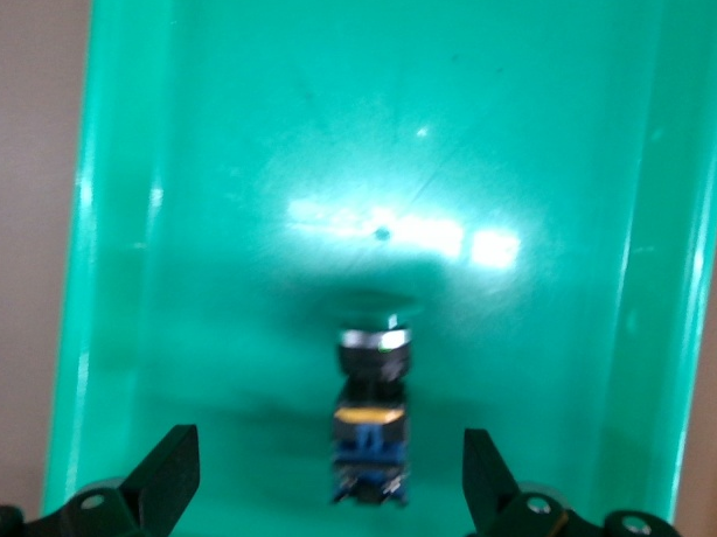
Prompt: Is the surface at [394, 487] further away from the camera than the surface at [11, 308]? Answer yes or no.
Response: no

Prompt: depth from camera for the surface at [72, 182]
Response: 21.1 cm or so.

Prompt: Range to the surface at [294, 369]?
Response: Approximately 20.5 cm.

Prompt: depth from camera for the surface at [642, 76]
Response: It's roughly 19.0 cm from the lens.

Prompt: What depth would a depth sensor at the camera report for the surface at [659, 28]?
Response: The depth is 18.9 cm.

